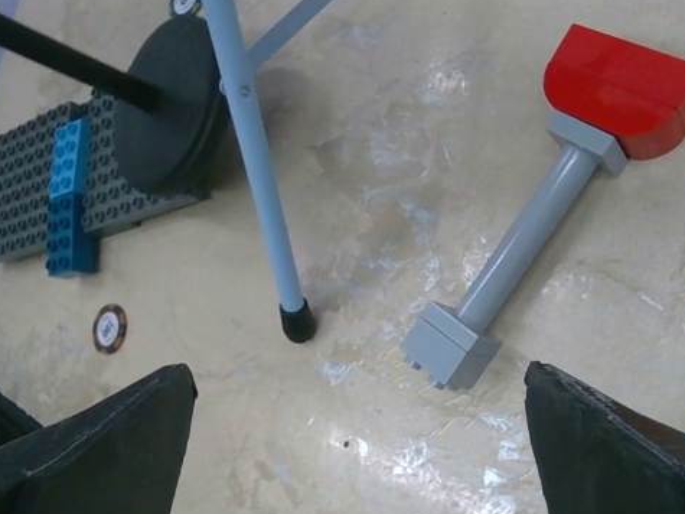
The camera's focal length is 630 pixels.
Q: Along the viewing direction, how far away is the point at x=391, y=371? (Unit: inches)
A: 13.5 in
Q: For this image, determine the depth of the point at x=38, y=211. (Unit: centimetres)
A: 55.2 cm
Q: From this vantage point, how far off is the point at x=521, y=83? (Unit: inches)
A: 13.2 in
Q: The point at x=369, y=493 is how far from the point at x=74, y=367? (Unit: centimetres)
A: 29.7 cm
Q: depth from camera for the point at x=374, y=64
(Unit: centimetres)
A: 39.7 cm
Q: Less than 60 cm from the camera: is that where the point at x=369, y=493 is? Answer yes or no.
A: yes
